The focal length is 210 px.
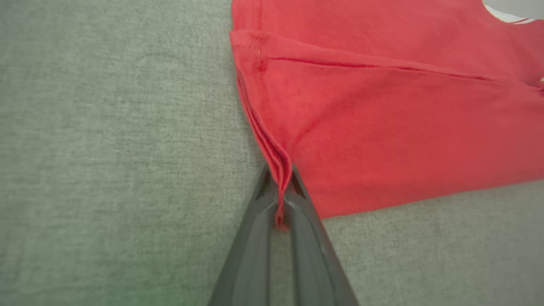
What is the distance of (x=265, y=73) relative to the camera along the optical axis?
0.11m

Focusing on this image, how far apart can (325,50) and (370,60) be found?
0.03 metres

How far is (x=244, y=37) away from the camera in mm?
113

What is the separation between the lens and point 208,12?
116 mm

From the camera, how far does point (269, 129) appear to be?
99 millimetres

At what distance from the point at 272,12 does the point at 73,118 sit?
121 mm

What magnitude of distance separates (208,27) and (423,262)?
17.3 centimetres

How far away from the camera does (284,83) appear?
11.5 centimetres

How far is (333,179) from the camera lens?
10.4cm

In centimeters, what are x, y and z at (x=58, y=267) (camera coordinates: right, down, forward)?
(-7.5, 3.7, 6.6)

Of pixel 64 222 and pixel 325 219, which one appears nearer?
pixel 64 222

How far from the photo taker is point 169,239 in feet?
0.26

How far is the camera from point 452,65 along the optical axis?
163 millimetres

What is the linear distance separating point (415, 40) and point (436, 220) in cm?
13.8

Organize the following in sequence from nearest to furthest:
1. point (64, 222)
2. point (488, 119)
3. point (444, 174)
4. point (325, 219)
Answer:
point (64, 222) < point (325, 219) < point (444, 174) < point (488, 119)

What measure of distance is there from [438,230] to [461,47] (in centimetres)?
17.2

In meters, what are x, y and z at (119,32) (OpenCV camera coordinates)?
(-0.076, -0.064, 0.097)

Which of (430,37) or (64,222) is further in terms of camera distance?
(430,37)

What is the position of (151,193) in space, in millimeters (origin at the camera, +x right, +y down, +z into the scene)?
(-48, 12, 80)

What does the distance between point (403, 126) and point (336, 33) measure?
78 mm

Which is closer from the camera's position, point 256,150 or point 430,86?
point 256,150

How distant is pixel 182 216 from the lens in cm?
8.1

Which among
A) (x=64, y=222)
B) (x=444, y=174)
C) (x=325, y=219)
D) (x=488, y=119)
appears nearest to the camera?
(x=64, y=222)
